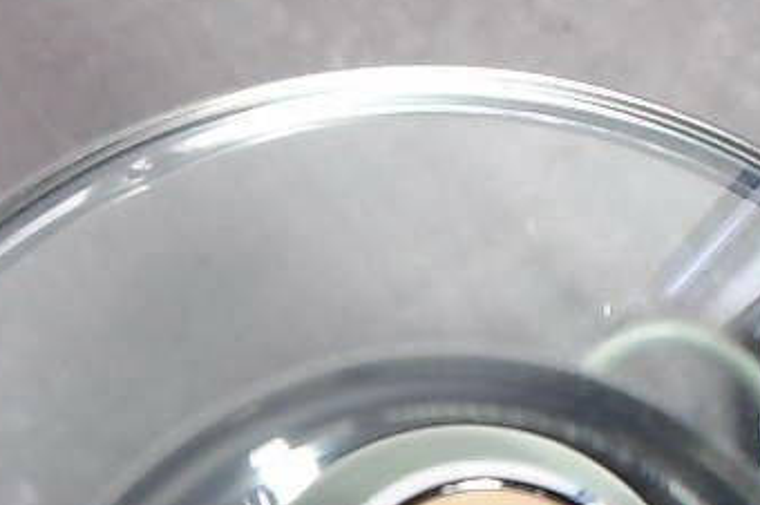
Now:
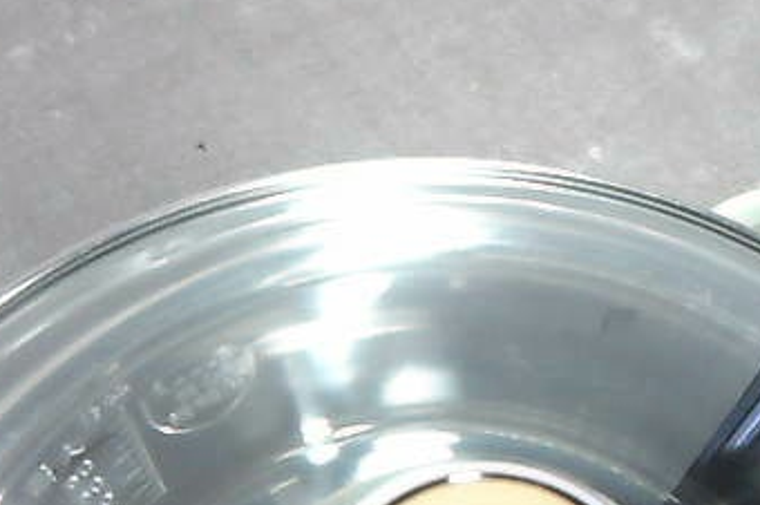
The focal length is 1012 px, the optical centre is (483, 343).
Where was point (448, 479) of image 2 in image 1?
moved
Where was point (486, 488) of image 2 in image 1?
moved
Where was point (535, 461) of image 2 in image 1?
out of view
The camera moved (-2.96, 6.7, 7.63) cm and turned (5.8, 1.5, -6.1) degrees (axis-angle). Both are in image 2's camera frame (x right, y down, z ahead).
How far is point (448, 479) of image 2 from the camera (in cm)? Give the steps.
Same point in image 1: it moved, so can't triangulate
Estimated depth ≈ 11.6 cm
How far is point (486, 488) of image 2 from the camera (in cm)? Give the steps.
Same point in image 1: it moved, so can't triangulate
Estimated depth ≈ 11.6 cm
